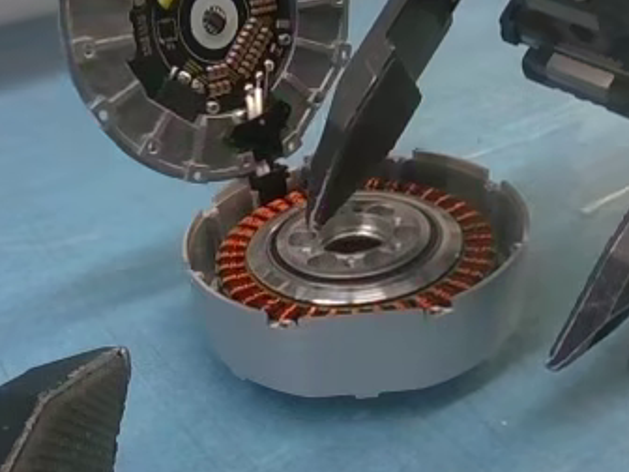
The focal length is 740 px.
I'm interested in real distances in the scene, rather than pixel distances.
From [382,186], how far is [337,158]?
0.116ft

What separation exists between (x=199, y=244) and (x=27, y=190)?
149mm

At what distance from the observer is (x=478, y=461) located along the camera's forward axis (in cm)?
17.1

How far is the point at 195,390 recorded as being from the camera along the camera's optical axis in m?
0.203

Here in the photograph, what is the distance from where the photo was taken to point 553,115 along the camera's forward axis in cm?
34.4

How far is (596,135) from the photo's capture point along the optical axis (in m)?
0.323

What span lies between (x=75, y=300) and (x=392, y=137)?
0.120 m

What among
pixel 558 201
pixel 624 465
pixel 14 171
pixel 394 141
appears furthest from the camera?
pixel 14 171

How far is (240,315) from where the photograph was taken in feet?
0.604

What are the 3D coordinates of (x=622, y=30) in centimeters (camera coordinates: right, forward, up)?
(6.9, 17.1, 4.6)

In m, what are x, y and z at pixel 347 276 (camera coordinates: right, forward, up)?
(0.009, 0.195, -0.011)

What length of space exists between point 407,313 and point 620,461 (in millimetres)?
60

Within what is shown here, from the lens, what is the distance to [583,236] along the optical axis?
0.253 metres

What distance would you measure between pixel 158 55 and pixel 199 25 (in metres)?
0.016

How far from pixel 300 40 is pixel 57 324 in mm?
120

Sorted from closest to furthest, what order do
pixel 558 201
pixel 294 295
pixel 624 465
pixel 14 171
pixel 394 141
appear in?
pixel 624 465 → pixel 294 295 → pixel 394 141 → pixel 558 201 → pixel 14 171

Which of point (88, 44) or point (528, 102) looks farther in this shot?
point (528, 102)

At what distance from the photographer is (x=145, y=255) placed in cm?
27.0

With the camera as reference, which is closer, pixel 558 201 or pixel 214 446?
pixel 214 446

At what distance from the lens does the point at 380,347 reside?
0.176 meters

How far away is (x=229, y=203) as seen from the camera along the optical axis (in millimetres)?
231

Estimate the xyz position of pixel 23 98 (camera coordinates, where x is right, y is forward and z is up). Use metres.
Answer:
(-0.171, 0.436, 0.081)

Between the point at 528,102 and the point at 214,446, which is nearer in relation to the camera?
the point at 214,446
